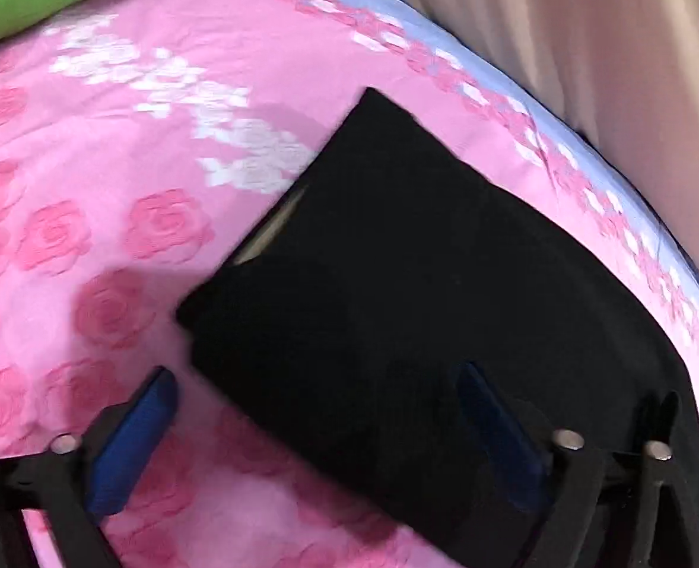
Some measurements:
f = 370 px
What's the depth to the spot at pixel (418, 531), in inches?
4.5 inches.
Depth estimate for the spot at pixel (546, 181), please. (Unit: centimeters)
31.2 centimeters.
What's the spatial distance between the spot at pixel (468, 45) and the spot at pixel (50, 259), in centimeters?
54.4 centimeters.
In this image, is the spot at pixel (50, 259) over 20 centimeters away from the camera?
No.
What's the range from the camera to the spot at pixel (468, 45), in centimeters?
42.3 centimeters.
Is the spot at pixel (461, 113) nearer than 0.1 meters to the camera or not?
No.
